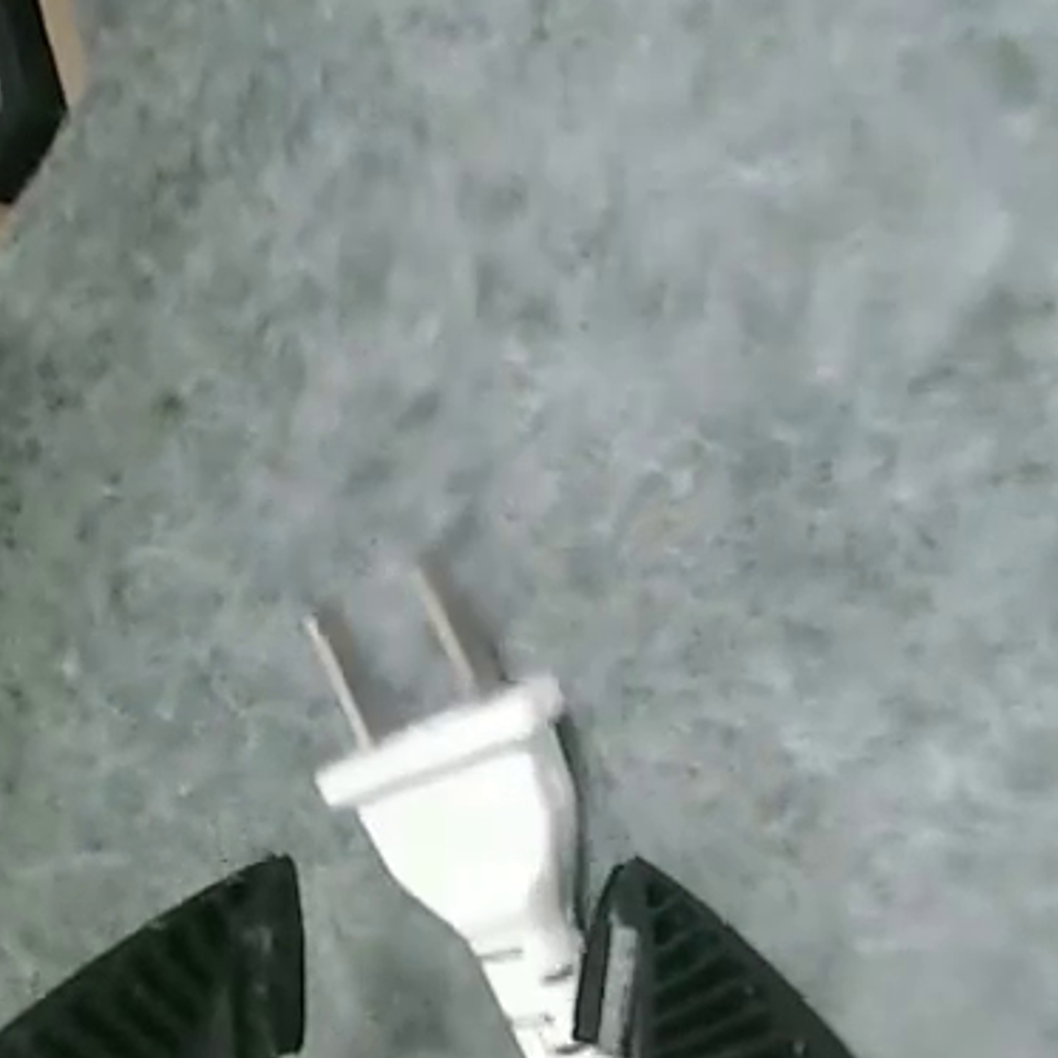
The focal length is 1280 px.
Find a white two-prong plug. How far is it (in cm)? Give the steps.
Position in the image: (460, 795)
Edges: (376, 846), (575, 817)
Span in the image = sqrt((575 - 376)^2 + (846 - 817)^2) = 201 px
Actual span: about 2.1 cm
Distance from the camera = focal length * actual span / span in the image = 1280 * 2.1 / 201 = 13.4 cm
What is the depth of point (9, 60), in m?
0.144
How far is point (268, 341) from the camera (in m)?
0.135
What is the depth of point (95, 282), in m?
0.143
